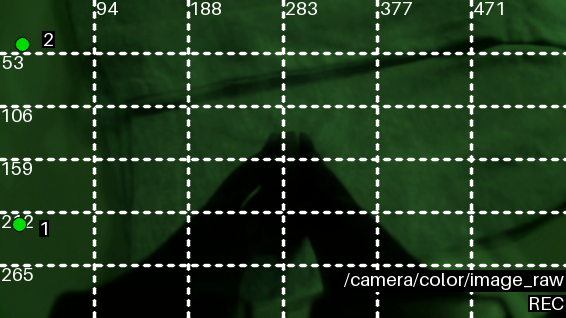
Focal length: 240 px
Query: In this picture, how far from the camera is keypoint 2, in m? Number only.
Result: 0.105
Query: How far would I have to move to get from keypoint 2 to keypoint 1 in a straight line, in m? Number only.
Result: 0.080
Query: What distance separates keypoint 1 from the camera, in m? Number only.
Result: 0.099
